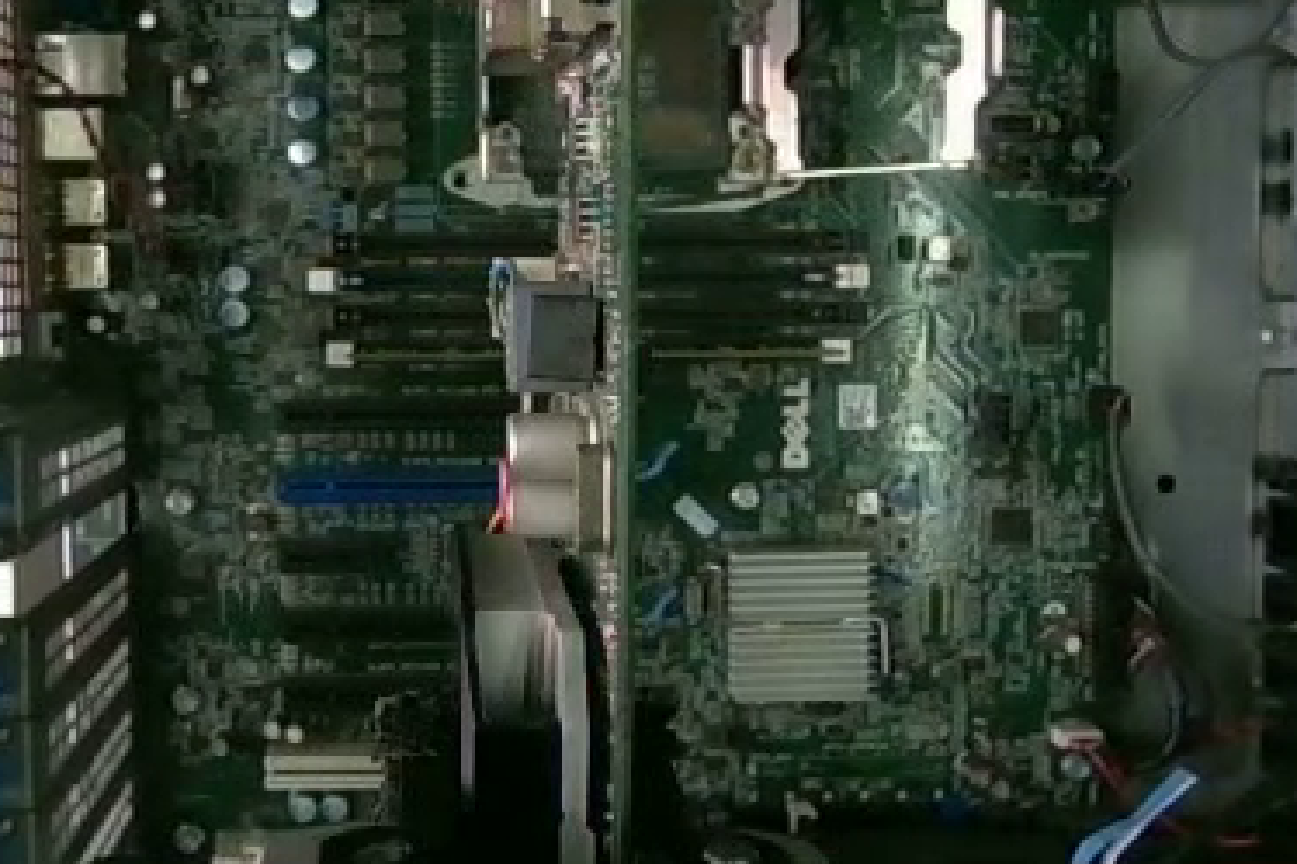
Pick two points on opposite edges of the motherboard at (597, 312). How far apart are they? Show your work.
True size ≈ 30.0 cm
Opposite edges: (67, 312), (1104, 312)
Size in the image = 1104 − 67 = 1037 px
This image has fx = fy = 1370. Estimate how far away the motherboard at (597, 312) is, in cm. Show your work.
Depth = focal length × true size / size in the image = 1370 × 30.0 / 1037 = 39.6 cm
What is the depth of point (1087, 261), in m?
0.396
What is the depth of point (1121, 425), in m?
0.377
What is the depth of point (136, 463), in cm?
39.8
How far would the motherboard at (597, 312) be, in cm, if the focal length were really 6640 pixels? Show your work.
Depth = focal length × true size / size in the image = 6640 × 30.0 / 1037 = 192.1 cm
